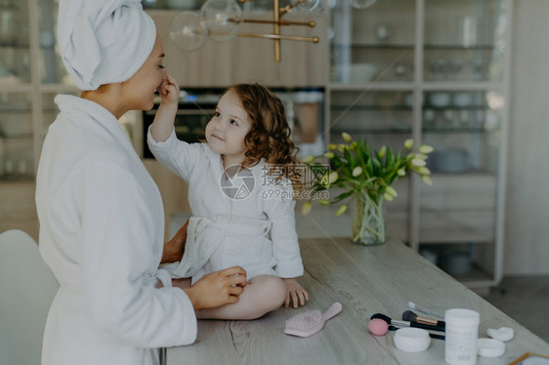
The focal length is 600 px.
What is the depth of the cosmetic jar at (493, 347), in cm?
104.6
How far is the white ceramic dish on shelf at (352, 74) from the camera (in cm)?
382.0
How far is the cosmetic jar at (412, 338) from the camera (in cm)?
106.2
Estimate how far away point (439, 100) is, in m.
3.867
